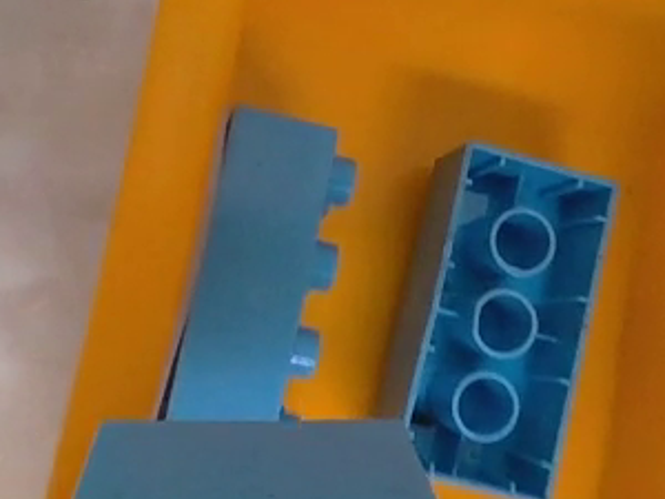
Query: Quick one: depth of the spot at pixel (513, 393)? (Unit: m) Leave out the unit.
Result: 0.167
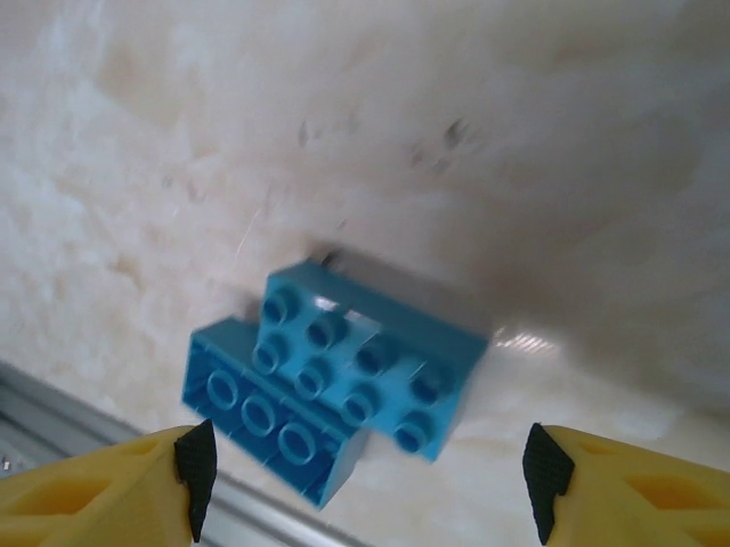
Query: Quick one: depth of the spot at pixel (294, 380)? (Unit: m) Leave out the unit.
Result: 0.138
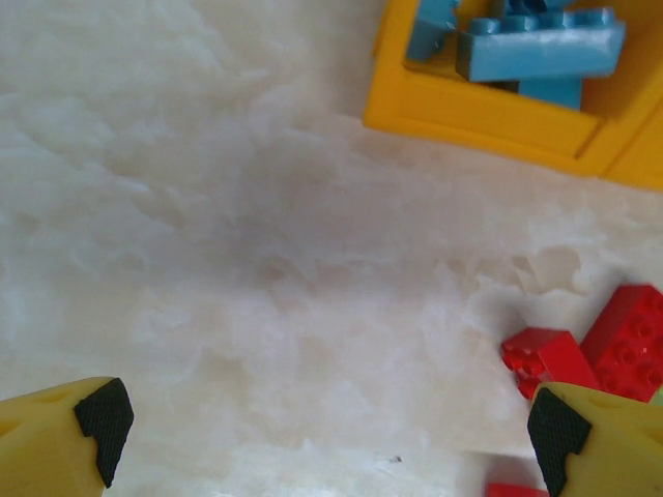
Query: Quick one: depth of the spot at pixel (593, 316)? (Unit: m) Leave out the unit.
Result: 0.219
